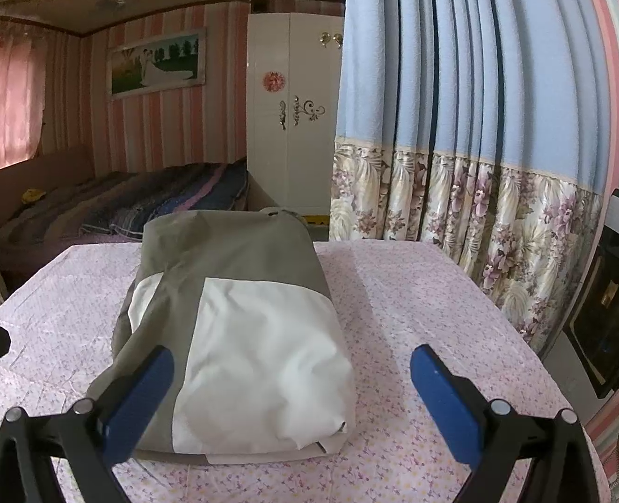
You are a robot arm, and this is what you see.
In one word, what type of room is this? Bedroom
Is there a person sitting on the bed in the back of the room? No, nobody is sitting on the bed.
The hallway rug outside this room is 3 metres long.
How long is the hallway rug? 3 metres long
Seen from the camera, which is farther off, pixel (369, 142) or pixel (204, 366)? I'd go with pixel (369, 142).
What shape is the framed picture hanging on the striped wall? The framed picture is rectangular.
